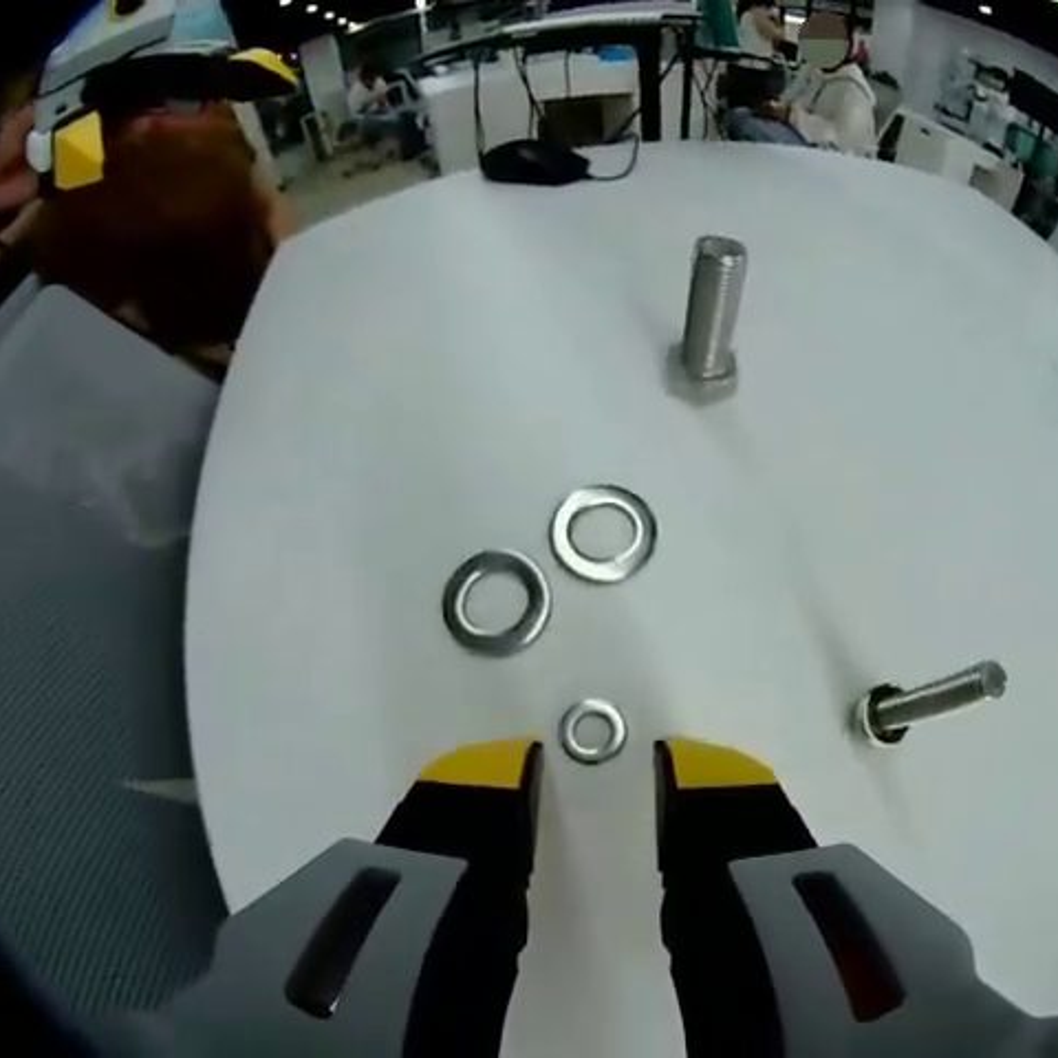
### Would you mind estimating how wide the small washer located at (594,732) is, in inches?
0.8 inches

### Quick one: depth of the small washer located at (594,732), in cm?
12.9 centimetres

